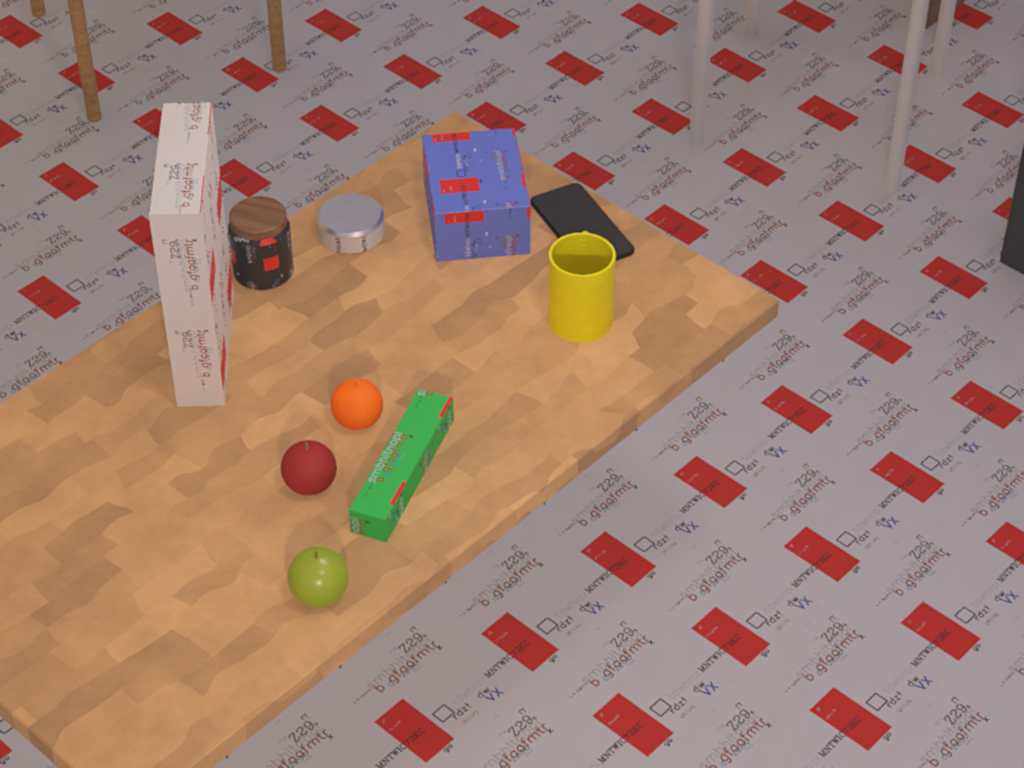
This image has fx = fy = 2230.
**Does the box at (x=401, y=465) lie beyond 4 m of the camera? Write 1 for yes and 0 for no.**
0

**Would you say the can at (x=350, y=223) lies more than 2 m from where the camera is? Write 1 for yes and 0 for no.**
1

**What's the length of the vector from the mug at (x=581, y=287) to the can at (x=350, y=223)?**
0.34 m

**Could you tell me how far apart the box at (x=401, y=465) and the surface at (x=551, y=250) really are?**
0.34 m

